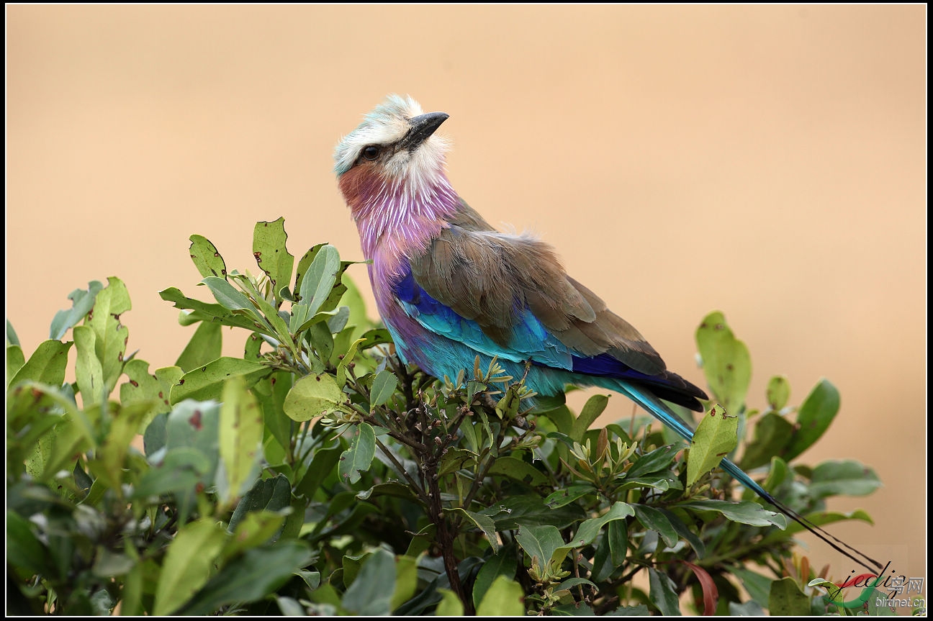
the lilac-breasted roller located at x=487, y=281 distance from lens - 53 centimeters
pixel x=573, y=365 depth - 54 centimeters
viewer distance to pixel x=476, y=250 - 54 centimeters
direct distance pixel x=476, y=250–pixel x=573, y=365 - 8 centimeters
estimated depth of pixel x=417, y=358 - 55 centimeters
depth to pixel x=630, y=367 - 53 centimeters
